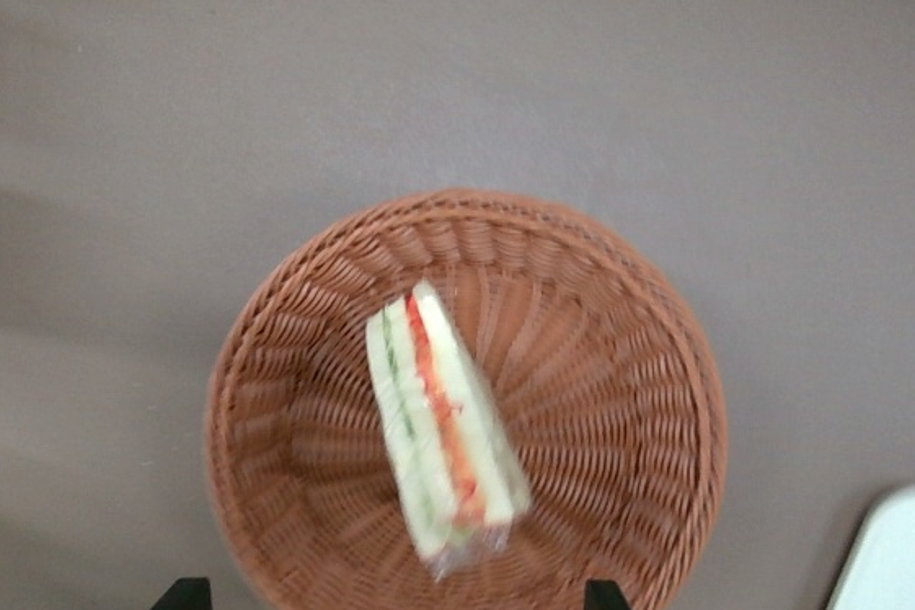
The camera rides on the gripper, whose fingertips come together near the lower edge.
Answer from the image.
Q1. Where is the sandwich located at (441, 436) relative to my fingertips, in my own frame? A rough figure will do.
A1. right 1 cm, up 0 cm, forward 15 cm

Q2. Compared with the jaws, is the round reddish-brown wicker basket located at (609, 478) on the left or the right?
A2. right

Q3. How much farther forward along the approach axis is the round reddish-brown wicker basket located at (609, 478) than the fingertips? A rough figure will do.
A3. 23 cm

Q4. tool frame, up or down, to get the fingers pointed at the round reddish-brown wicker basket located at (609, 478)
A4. down

